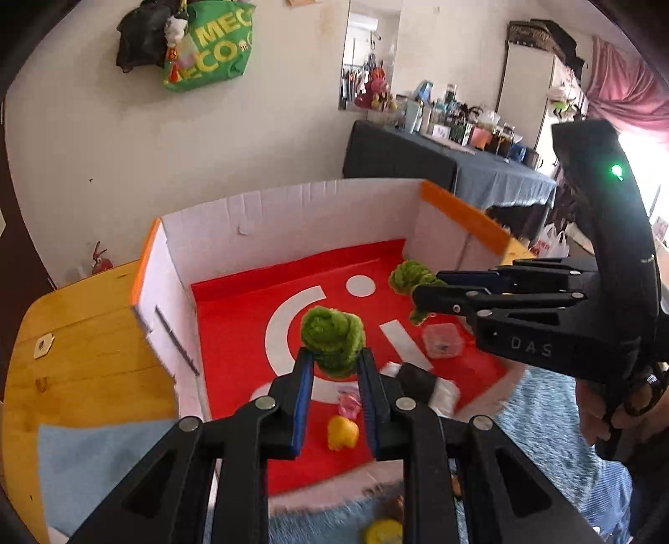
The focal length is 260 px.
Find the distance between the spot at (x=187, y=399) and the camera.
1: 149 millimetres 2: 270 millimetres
1
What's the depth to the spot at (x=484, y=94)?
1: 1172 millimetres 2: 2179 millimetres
1
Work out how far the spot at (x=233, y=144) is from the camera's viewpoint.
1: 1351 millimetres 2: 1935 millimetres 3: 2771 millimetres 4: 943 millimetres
4
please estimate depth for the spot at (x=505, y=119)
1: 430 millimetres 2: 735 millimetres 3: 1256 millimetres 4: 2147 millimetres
3
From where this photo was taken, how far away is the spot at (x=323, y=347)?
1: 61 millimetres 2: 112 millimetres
2
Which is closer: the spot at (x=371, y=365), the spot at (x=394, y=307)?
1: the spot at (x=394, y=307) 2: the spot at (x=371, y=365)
2
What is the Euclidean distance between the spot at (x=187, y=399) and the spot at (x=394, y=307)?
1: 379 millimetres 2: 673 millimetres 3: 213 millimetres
3
